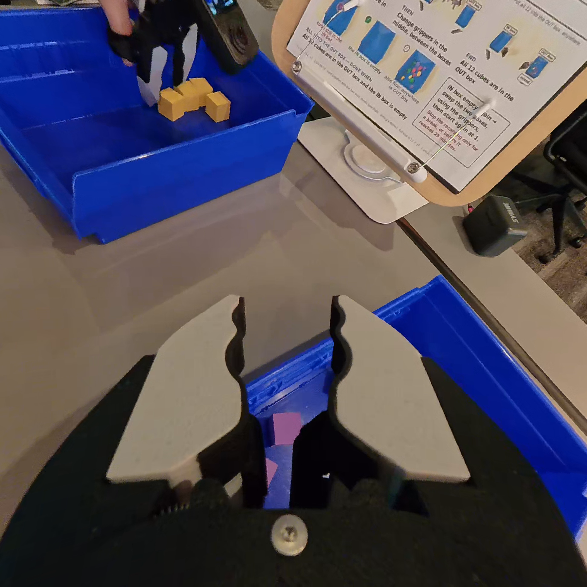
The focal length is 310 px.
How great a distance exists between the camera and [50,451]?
0.230 metres

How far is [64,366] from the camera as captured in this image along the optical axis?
264 mm

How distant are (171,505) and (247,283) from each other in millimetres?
308

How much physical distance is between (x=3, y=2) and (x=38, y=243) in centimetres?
50.1

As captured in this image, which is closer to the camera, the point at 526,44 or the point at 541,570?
the point at 541,570

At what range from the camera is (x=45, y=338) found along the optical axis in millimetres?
271

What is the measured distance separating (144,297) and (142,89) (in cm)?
26.2

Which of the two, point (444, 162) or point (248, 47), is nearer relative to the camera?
point (248, 47)

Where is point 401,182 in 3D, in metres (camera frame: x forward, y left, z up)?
(0.540, -0.178, 0.180)

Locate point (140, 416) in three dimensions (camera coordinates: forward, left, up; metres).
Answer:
(0.071, 0.036, -0.030)

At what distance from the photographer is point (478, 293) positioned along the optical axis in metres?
0.465

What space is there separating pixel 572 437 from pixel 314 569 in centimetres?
32.5

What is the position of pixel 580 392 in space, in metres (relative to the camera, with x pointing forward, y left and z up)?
(0.423, -0.393, -0.139)

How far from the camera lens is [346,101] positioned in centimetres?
40.4

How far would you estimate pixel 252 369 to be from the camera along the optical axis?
31.0 cm

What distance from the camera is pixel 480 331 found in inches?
11.47

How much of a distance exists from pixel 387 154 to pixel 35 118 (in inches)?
16.26

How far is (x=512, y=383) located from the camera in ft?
0.922

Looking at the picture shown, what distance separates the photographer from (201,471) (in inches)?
2.43

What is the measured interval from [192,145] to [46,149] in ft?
0.682
